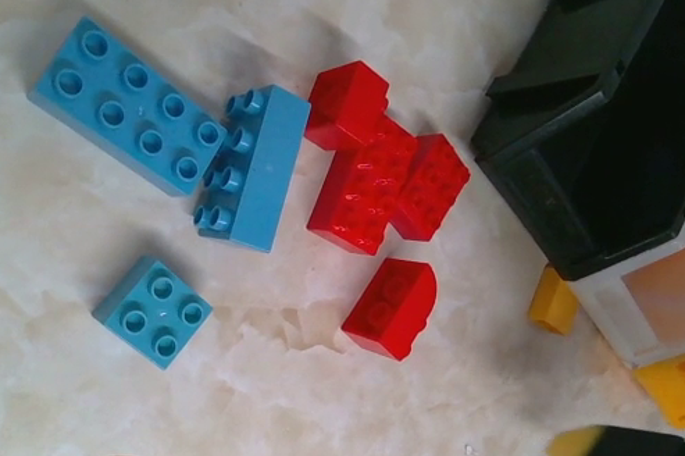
<question>In image pixel coordinates, with x growing rightward, does the small blue brick seen at (153, 312) have a smaller x value than the single red brick seen at (391, 309)?</question>
<answer>Yes.</answer>
<question>Would the small blue brick seen at (153, 312) appear on the left or right if this photo were shown mirrored?</question>
<answer>Right.</answer>
<question>Which way should the gripper drift, left or right, to steer clear of the orange-yellow brick seen at (553, 300)?</question>
<answer>Left.</answer>
<question>If you stood in front of the camera, facing it, which way, left or right, would you turn your head to look straight at the orange-yellow brick seen at (553, 300)?</question>
<answer>Left.</answer>
<question>If the picture were mirrored top-to-bottom, would the long blue brick seen at (127, 103) then sit nearer the bottom edge than the single red brick seen at (391, 309)?</question>
<answer>Yes.</answer>
<question>Starting from the middle of the photo, should the arm slide left or right to avoid the long blue brick seen at (127, 103)?</question>
<answer>Right.</answer>
